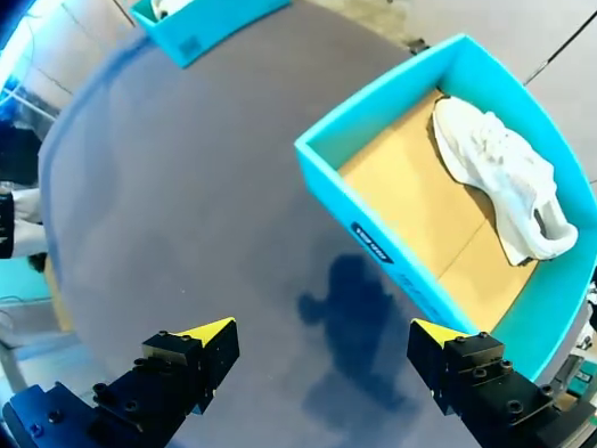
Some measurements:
Between the point at (444, 99) and the point at (418, 107), the object deeper in the scene is the point at (418, 107).
The estimated depth of the point at (332, 135) from the camera is 21.0 centimetres.
From the viewpoint of this photo, the point at (206, 422) is 30.1 centimetres away.
The direct distance between the point at (417, 92) and the point at (275, 410) works out to 52.6 centimetres.
The camera is separated from the point at (417, 92) by 27.5 centimetres.
The camera sees the point at (275, 410) at a depth of 29.2 centimetres.
